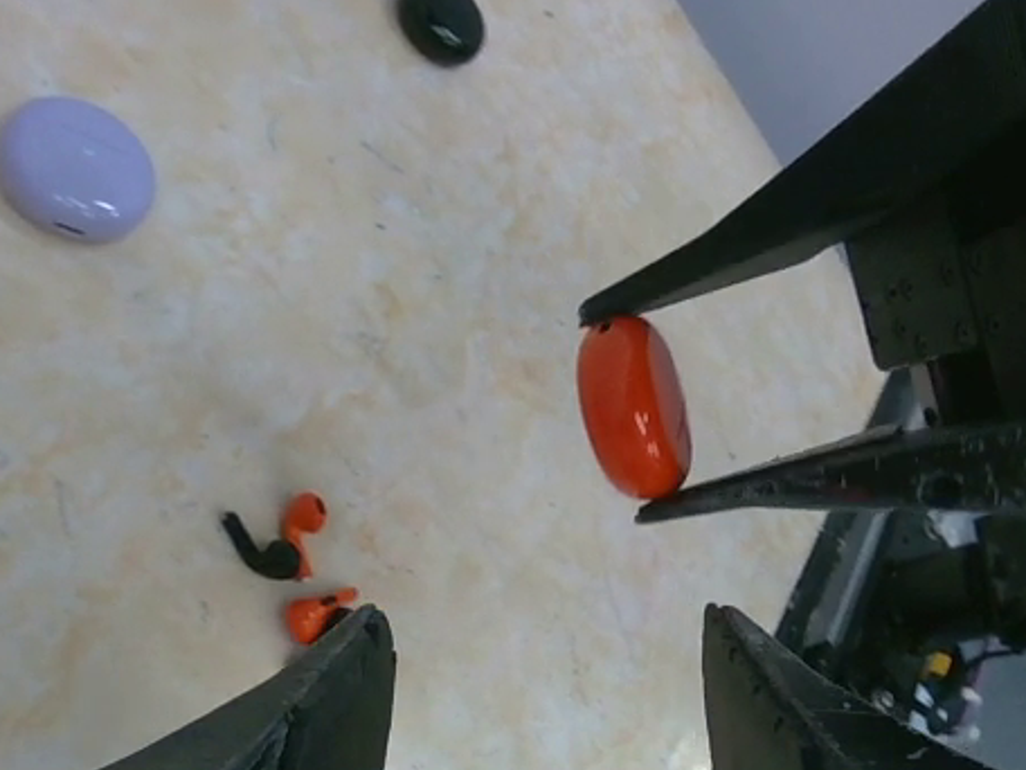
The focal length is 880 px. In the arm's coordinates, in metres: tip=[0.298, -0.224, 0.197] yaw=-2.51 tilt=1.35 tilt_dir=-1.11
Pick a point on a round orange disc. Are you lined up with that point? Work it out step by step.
Round orange disc: at (631, 392)
Going straight down, the gripper lands at: (214, 763)
Offset right in the image ~ 0.039 m
Offset up in the image ~ 0.072 m
Image right, in the arm's axes = (cos(yaw), sin(yaw)) = (cos(-2.51), sin(-2.51)) = (-0.807, -0.590)
Image up, in the arm's axes = (-sin(yaw), cos(yaw)) = (0.590, -0.807)
Move = offset right * image right + offset up * image up = 0.039 * (-0.807, -0.590) + 0.072 * (0.590, -0.807) = (0.011, -0.081) m
Goal = tip + move = (0.298, -0.224) + (0.011, -0.081) = (0.309, -0.305) m
Distance to move = sqrt(0.011**2 + (-0.081)**2) = 0.082 m
Lined up (within 0.02 m)? 0.082 >= 0.02, so no
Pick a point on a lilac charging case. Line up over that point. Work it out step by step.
Lilac charging case: at (70, 167)
Going straight down, the gripper lands at: (214, 763)
Offset right in the image ~ -0.088 m
Offset up in the image ~ 0.182 m
Image right, in the arm's axes = (cos(yaw), sin(yaw)) = (cos(-2.51), sin(-2.51)) = (-0.807, -0.590)
Image up, in the arm's axes = (-sin(yaw), cos(yaw)) = (0.590, -0.807)
Move = offset right * image right + offset up * image up = -0.088 * (-0.807, -0.590) + 0.182 * (0.590, -0.807) = (0.178, -0.095) m
Goal = tip + move = (0.298, -0.224) + (0.178, -0.095) = (0.476, -0.319) m
Distance to move = sqrt(0.178**2 + (-0.095)**2) = 0.202 m
Already lined up (within 0.02 m)? 0.202 >= 0.02, so no
